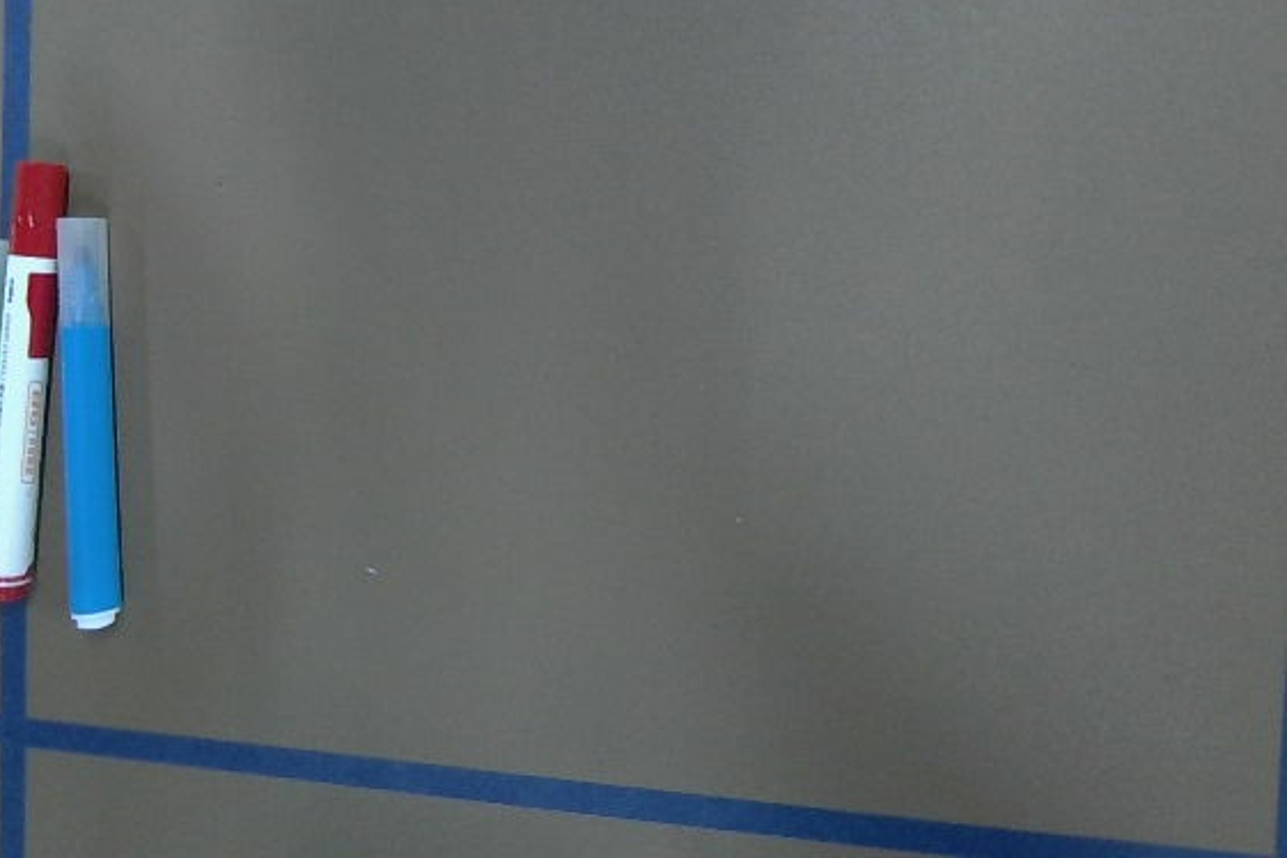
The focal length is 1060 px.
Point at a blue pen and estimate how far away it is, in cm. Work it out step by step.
Position in the image: (86, 359)
Opposite edges: (79, 218), (96, 626)
Size in pixels = √((96 − 79)² + (626 − 218)²) = 408 px
Real size ≈ 13.2 cm
Depth = focal length × real size ÷ size in pixels = 1060 × 13.2 ÷ 408 = 34.3 cm
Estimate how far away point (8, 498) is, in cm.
34.4
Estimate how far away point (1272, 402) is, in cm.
28.9
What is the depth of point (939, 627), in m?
0.305
